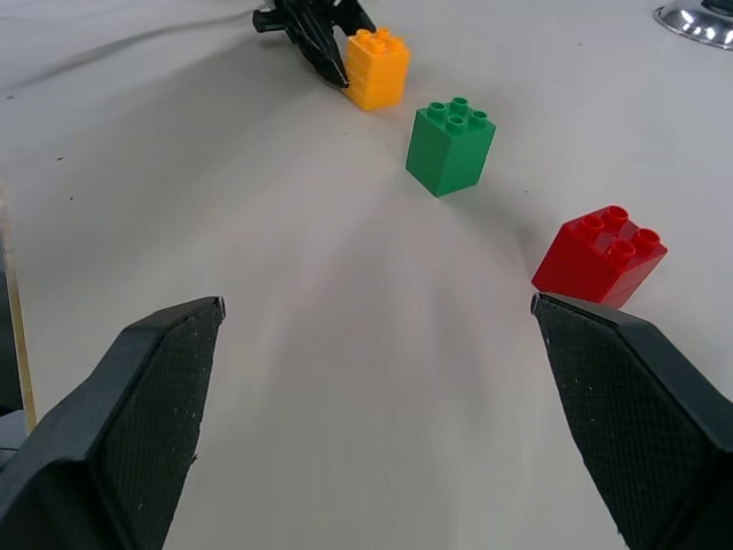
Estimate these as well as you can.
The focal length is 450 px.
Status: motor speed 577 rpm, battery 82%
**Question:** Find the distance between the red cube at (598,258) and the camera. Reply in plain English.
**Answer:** 18.0 centimeters, roughly.

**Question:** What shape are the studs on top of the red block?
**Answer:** Short round cylinders

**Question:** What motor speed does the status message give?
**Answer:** The motor speed is 577 rpm.

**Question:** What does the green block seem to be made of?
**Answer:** It seems to be made of plastic.

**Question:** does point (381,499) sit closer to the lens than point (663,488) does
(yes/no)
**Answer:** No.

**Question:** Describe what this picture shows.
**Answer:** A dark two-fingered gripper is open over a whitish surface with red, green and orange-yellow toy bricks on it, and a black object sits beside the orange-yellow one.

